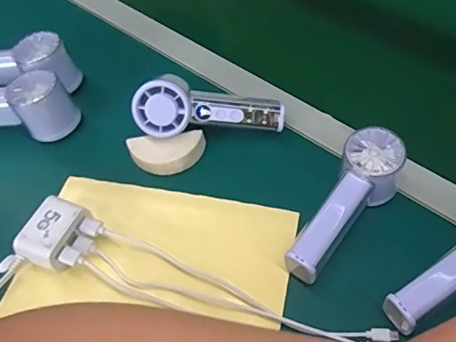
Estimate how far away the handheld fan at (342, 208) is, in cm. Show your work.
Edge pixels: (389, 129), (307, 284)
True size ~ 16.1 cm
Apparent size = sqrt((389 - 307)**2 + (284 - 129)**2) = 175 px
Focal length ~ 460 px
Distance from the camera = focal length * true size / apparent size = 460 * 16.1 / 175 = 42.3 cm
